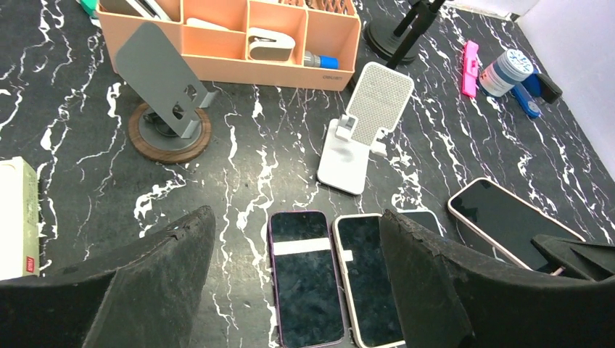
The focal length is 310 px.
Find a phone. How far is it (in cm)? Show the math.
Position in the image: (310, 319)
Edge pixels: (274, 282), (336, 275)
Span in pixels = sqrt((336 - 274)^2 + (282 - 275)^2) = 62 px
Real span: about 7.1 cm
Depth = focal length * real span / span in pixels = 310 * 7.1 / 62 = 35.5 cm
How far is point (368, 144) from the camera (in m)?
0.39
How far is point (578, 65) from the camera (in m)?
0.71
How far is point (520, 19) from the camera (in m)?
0.84
